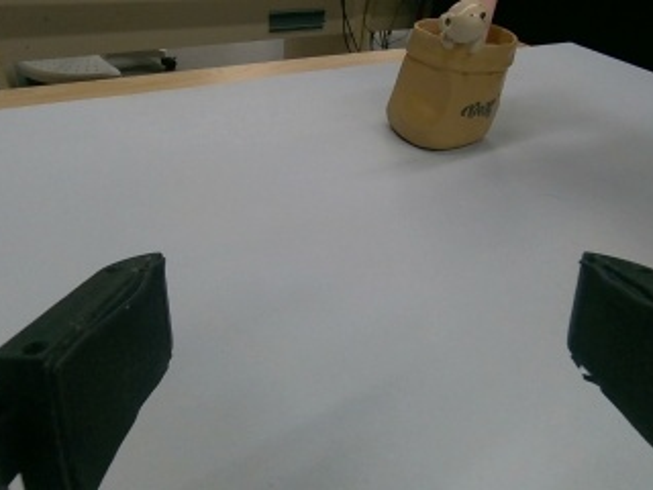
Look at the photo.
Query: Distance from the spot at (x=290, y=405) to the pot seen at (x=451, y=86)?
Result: roughly 23.9 cm
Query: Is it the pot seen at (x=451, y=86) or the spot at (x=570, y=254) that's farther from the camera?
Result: It would be the pot seen at (x=451, y=86).
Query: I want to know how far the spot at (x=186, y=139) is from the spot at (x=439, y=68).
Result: 18.3 cm or so.
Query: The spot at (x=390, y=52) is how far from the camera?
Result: The camera is 59.2 cm from the spot at (x=390, y=52).
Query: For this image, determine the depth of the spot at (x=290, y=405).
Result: It's roughly 16.6 cm from the lens.
